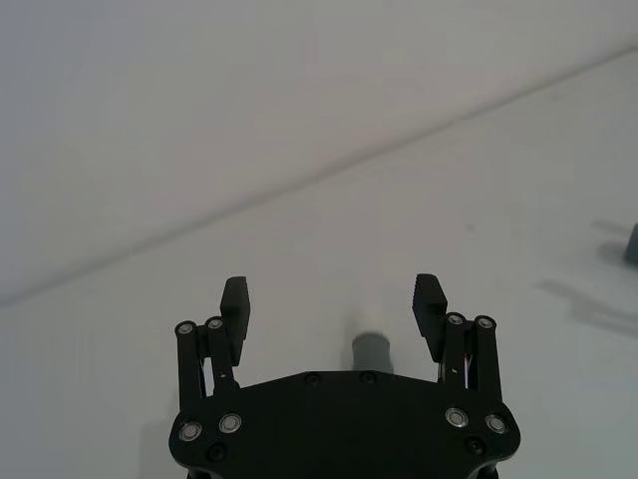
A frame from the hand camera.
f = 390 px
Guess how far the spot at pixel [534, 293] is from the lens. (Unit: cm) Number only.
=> 29.3
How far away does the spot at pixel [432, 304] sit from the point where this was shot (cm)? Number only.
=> 15.5
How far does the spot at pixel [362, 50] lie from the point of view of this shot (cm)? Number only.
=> 40.6
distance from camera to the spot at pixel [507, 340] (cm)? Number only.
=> 26.3
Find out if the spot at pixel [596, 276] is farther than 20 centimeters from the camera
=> yes
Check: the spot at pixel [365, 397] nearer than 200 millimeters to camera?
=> yes
